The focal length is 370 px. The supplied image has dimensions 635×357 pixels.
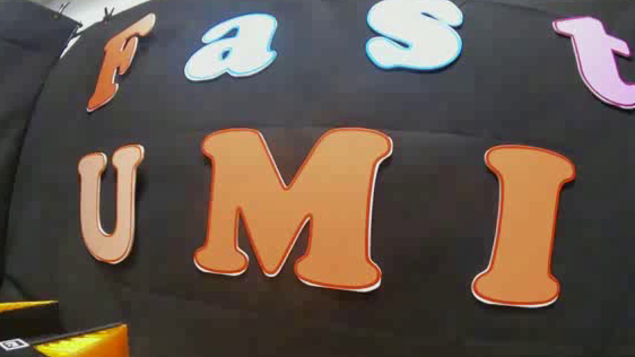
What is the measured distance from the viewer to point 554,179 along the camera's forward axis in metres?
0.506

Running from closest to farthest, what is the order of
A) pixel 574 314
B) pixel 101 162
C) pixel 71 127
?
pixel 574 314 → pixel 101 162 → pixel 71 127

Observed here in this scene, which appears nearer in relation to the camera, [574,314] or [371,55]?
[574,314]

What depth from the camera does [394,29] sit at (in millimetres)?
650

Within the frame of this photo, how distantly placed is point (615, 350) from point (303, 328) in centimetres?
58.8

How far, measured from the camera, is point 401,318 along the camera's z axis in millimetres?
541

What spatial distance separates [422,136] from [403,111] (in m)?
0.060

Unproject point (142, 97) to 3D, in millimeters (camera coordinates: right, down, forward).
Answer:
(-427, -256, 821)

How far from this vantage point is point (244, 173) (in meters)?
0.668

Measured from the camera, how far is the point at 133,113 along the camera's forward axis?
819 mm

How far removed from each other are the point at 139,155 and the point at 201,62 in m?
0.276

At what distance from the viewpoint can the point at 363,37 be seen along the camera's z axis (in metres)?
0.666

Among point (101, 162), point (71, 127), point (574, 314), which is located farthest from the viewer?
point (71, 127)

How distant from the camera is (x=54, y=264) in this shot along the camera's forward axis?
0.836m

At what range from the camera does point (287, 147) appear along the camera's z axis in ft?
2.148

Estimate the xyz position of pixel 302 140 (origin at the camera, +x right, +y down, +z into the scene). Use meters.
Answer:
(-0.027, -0.078, 0.649)

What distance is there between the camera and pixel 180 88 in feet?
2.572

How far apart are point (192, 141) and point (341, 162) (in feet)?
1.070

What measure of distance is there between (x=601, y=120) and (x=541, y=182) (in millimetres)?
198

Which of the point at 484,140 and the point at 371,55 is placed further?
the point at 371,55

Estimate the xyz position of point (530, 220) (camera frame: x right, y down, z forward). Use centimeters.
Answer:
(33.7, 5.7, 50.6)

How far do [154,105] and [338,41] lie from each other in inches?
17.55

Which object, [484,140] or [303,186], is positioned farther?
[303,186]
